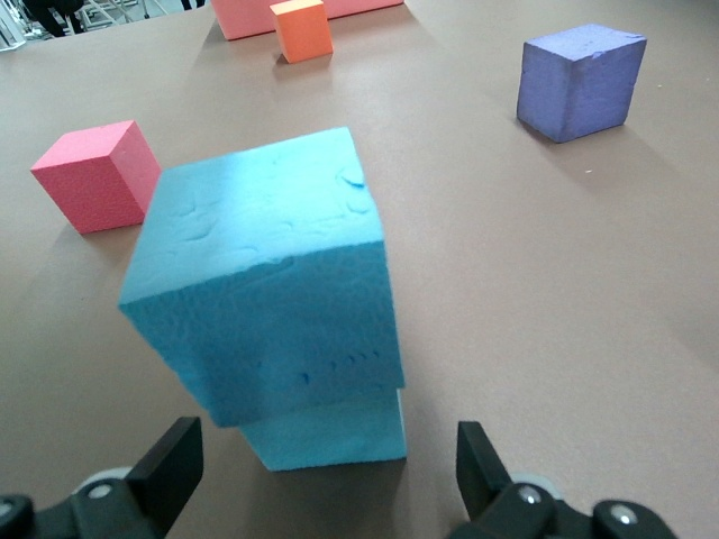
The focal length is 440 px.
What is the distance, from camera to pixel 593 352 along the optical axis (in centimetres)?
20.1

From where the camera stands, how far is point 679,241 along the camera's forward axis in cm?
24.3

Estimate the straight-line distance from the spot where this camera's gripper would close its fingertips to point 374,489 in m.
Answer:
0.032

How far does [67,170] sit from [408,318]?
0.879ft

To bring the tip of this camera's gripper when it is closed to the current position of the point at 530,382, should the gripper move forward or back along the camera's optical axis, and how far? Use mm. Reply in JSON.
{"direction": "forward", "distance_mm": 31}

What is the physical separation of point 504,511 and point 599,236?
0.676 feet

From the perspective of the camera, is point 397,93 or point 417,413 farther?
point 397,93

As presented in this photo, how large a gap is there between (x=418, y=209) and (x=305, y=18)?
1.297 ft

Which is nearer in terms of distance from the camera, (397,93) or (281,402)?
(281,402)

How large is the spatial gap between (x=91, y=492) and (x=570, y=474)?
0.158 meters

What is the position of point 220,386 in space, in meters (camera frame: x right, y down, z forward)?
(-0.041, 0.033, 0.126)

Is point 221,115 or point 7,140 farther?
point 7,140

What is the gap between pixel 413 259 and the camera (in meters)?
0.265

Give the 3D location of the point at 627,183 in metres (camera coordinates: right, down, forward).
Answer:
(0.177, -0.059, 0.288)

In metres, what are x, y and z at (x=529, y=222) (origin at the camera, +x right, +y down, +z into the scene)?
(0.106, -0.031, 0.274)

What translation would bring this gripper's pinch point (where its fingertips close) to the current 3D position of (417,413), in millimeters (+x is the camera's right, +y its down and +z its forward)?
(35, 3, 28)

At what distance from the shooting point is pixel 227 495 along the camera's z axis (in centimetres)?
17.8

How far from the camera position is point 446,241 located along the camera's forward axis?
27.3 cm

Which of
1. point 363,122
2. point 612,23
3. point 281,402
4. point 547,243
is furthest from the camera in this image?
point 612,23

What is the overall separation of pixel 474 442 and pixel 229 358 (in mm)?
76

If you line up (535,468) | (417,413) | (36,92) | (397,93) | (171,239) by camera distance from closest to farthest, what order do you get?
(171,239)
(535,468)
(417,413)
(397,93)
(36,92)

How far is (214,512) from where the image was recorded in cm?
17.4

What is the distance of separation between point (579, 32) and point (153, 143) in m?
0.414

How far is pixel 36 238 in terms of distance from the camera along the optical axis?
35.4 cm

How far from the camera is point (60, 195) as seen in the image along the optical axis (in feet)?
1.060

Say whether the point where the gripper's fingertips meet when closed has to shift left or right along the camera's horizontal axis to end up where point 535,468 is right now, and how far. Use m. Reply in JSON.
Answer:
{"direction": "right", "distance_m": 0.078}

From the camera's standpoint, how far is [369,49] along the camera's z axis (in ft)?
1.897
